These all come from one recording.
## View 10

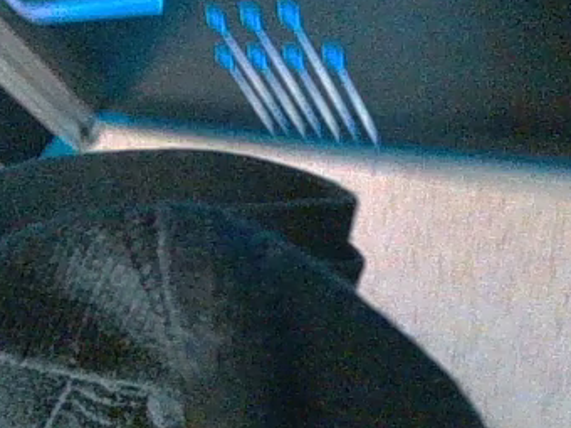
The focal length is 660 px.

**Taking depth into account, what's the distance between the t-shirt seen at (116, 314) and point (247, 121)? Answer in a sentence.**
The straight-line distance between the t-shirt seen at (116, 314) and point (247, 121) is 0.540 m.

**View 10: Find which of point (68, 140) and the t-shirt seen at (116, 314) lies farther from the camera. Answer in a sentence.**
Of point (68, 140) and the t-shirt seen at (116, 314), the more remote from the camera is point (68, 140).

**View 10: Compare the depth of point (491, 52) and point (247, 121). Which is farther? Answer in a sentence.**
Given point (491, 52) and point (247, 121), the farther one from the lens is point (247, 121).

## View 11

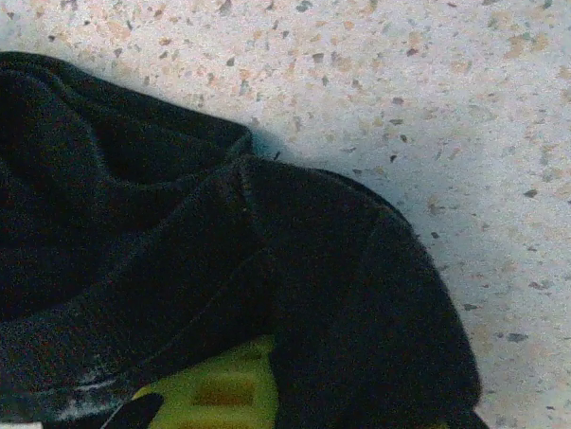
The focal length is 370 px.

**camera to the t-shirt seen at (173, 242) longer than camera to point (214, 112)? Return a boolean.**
False

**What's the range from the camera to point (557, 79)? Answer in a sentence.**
The camera sees point (557, 79) at a depth of 0.072 m.

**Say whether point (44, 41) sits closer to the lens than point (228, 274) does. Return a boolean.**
False

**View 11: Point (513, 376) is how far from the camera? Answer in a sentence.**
As far as I can tell, point (513, 376) is 0.082 m from the camera.

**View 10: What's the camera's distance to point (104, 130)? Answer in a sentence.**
The picture puts point (104, 130) at a depth of 0.752 m.

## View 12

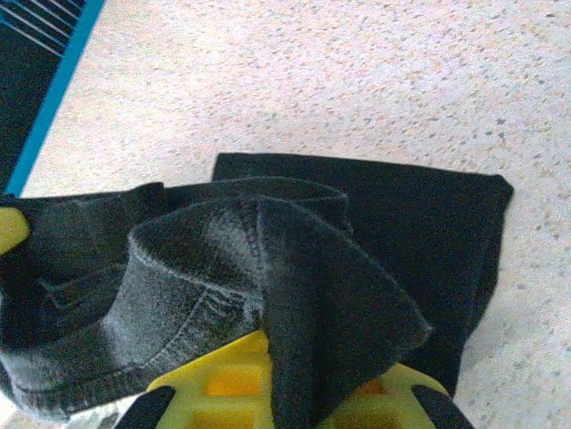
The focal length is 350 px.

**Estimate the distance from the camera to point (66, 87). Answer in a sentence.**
Measured from the camera, point (66, 87) is 0.565 m away.

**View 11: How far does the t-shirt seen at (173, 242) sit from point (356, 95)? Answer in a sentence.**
The distance separating point (356, 95) and the t-shirt seen at (173, 242) is roughly 0.051 m.

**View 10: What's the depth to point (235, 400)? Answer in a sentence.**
The distance from the camera to point (235, 400) is 0.064 m.

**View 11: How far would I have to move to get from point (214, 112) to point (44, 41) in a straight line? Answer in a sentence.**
Taking depth into account, point (214, 112) and point (44, 41) are 0.058 m apart.

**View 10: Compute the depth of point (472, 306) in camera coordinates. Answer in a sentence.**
The distance between the lens and point (472, 306) is 0.405 m.

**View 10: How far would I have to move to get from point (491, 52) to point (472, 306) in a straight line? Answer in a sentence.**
The straight-line distance between point (491, 52) and point (472, 306) is 0.151 m.

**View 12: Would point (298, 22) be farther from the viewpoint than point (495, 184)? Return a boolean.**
True

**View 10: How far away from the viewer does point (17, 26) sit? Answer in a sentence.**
The estimated depth of point (17, 26) from the camera is 0.678 m.

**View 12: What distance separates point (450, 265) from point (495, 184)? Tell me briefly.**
Straight-line distance, point (450, 265) to point (495, 184): 0.053 m.

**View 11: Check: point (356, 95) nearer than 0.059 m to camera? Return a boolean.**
False

